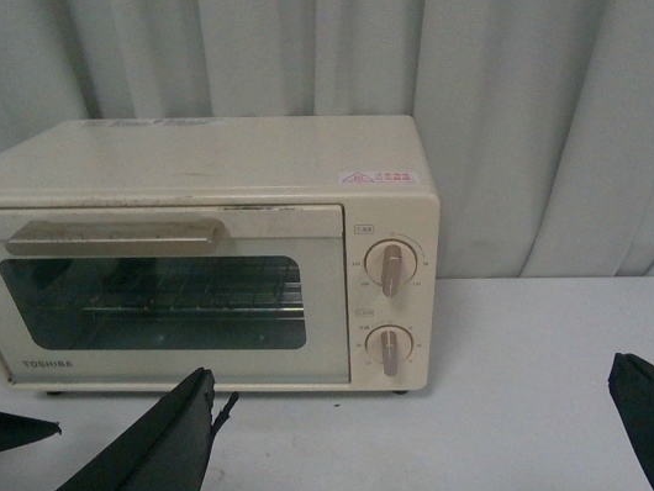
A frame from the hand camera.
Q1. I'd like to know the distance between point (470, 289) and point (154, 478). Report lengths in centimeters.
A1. Approximately 54.0 cm

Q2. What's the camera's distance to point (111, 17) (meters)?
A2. Approximately 0.477 m

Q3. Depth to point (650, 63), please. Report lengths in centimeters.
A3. Approximately 42.8 cm

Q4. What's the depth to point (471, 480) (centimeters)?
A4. Approximately 35.6 cm

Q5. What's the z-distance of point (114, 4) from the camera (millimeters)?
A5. Approximately 444 mm

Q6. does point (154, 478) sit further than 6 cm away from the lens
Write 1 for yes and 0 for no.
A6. 1

